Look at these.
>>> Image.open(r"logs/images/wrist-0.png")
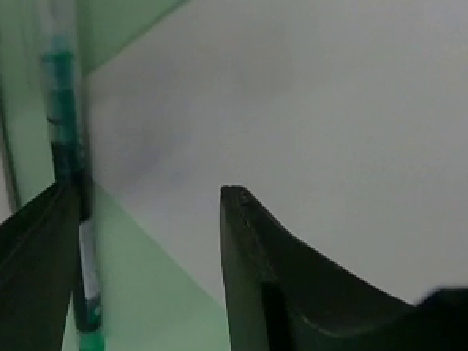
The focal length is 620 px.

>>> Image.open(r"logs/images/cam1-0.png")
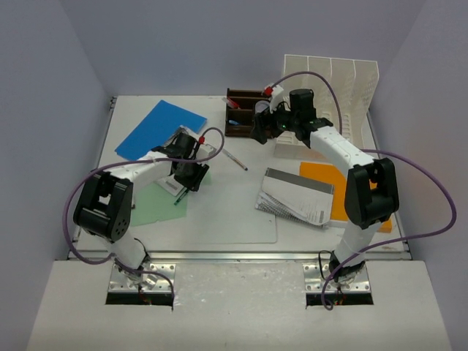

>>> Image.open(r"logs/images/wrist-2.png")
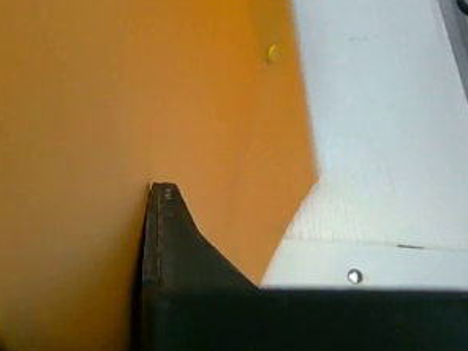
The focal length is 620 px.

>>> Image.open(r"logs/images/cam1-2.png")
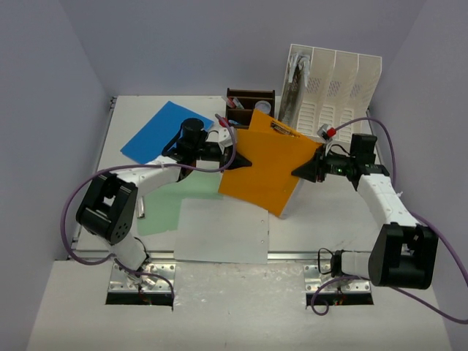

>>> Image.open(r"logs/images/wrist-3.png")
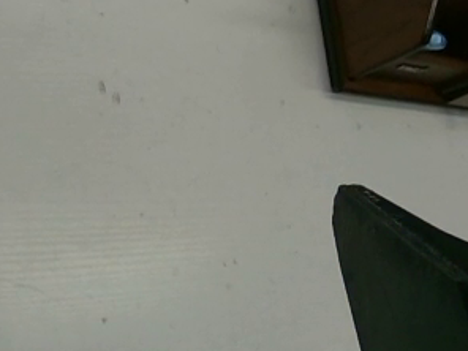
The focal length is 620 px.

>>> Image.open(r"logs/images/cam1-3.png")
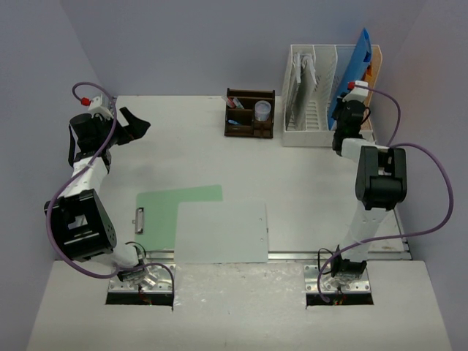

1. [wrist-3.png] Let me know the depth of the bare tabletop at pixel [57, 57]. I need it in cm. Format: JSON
{"result_cm": 35.9}
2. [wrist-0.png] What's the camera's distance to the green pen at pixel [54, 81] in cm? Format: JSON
{"result_cm": 16.0}
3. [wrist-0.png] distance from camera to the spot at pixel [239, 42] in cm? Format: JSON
{"result_cm": 16.8}
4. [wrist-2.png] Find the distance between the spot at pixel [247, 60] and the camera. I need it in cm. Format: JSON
{"result_cm": 24.4}
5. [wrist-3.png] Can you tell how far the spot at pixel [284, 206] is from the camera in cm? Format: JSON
{"result_cm": 43.0}
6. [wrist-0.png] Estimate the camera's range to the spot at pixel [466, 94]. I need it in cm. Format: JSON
{"result_cm": 18.6}
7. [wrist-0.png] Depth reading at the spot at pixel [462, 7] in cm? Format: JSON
{"result_cm": 17.1}
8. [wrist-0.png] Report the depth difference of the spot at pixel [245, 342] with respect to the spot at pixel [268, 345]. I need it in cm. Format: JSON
{"result_cm": 2.2}
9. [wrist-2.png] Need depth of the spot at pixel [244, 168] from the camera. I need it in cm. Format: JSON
{"result_cm": 25.9}
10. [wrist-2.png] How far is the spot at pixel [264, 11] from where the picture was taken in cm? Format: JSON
{"result_cm": 26.1}
